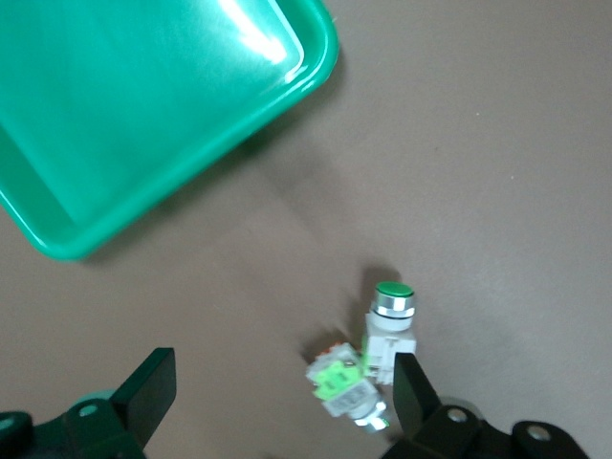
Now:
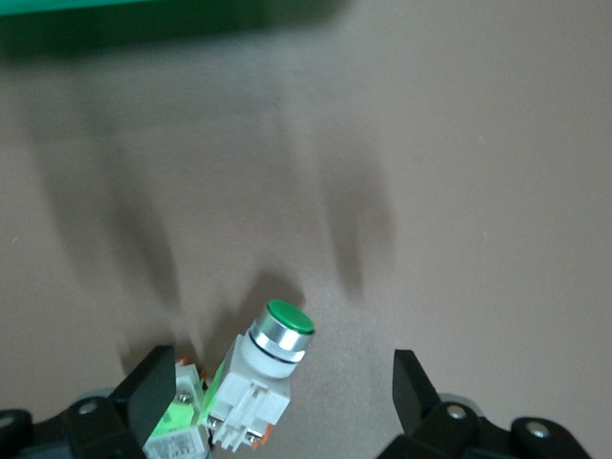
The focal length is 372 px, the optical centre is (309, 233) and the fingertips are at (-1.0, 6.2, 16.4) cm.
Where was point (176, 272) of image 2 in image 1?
[311, 290]
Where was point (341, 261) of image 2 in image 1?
[413, 239]
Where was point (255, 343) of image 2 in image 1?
[378, 314]
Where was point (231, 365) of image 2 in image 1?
[369, 332]
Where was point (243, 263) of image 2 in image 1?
[350, 267]
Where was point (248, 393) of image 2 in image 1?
[386, 345]
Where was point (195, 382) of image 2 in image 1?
[352, 352]
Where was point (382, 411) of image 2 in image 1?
[491, 331]
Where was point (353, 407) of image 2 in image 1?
[468, 335]
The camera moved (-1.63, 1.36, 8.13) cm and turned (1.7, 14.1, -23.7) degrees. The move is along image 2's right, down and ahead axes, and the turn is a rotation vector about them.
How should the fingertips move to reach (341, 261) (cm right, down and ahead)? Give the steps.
In image 1: (413, 239)
Lens distortion: small
With the camera's turn undone = (413, 239) rotated by (-1.7, -14.1, 23.7) degrees = (309, 271)
Disparity in x = 309 - 341 = -32 px
Pixels from centre = 309 - 309 = 0 px
Depth = (focal length · move right - pixels from centre · move ahead) / disparity = (372 · (-1.63) - 0 · 8.13) / (-32) = (-606.36 - 0) / (-32) = -606.36 / (-32) = 18.9 cm
Right of the camera = (x - centre x) · depth / focal length = (341 - 309) · 18.9 / 372 = 1.6 cm
Down from the camera = (y - centre y) · depth / focal length = (261 - 233) · 18.9 / 372 = 1.4 cm
Offset = (right, down, depth) - fingertips = (1.6, 1.4, 18.9) - (-1.0, 6.2, 16.4) = (2.6, -4.8, 2.5) cm
Would the fingertips close on that exact spot? no
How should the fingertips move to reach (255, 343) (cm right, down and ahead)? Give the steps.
In image 1: (378, 314)
Lens distortion: small
With the camera's turn undone = (378, 314) rotated by (-1.7, -14.1, 23.7) degrees = (248, 327)
Disparity in y = 327 - 343 = -16 px
Pixels from centre = 327 - 233 = 94 px
Depth = (focal length · move down - pixels from centre · move ahead) / disparity = (372 · 1.36 - 94 · 8.13) / (-16) = (505.92 - 764.22) / (-16) = -258.3 / (-16) = 16.1 cm
Right of the camera = (x - centre x) · depth / focal length = (255 - 309) · 16.1 / 372 = -2.3 cm
Down from the camera = (y - centre y) · depth / focal length = (343 - 233) · 16.1 / 372 = 4.8 cm
Offset = (right, down, depth) - fingertips = (-2.3, 4.8, 16.1) - (-1.0, 6.2, 16.4) = (-1.3, -1.4, -0.3) cm
Would the fingertips close on that exact spot? maybe
